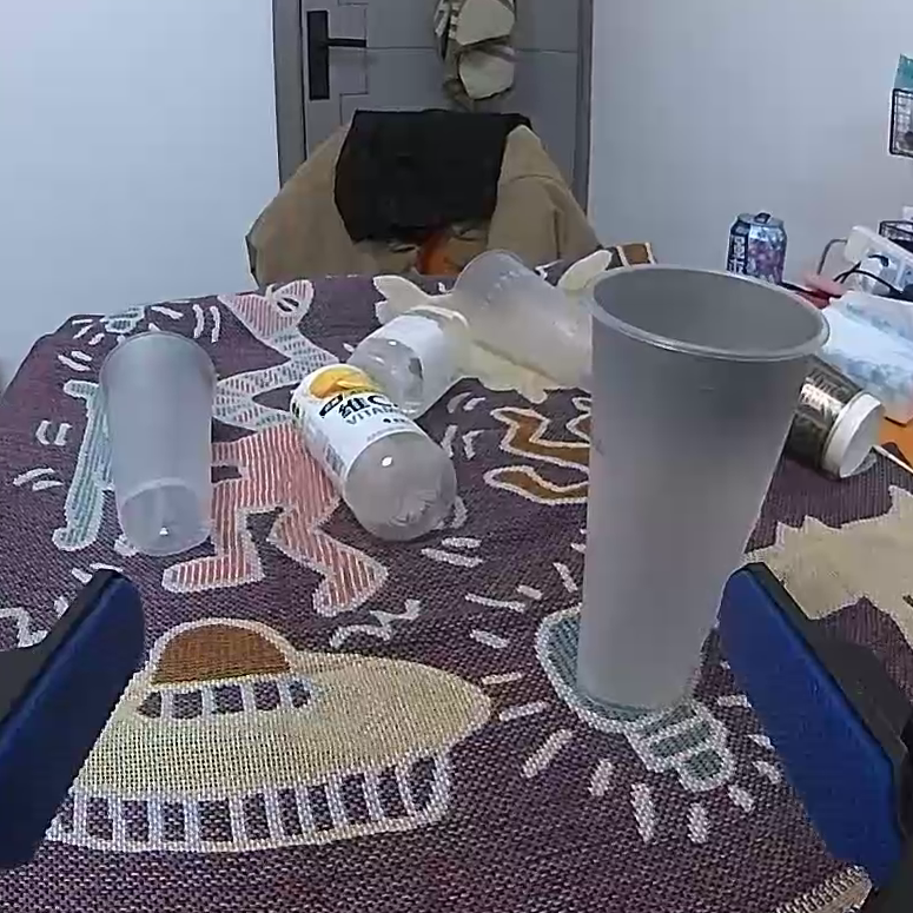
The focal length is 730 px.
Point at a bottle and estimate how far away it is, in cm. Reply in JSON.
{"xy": [371, 441], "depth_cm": 40.8}
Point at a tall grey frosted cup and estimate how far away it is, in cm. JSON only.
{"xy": [677, 488], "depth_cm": 23.4}
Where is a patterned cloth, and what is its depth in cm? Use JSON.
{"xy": [381, 900], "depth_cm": 21.3}
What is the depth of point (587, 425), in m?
0.537
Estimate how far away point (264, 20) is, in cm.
167.2
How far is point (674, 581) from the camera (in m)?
0.254
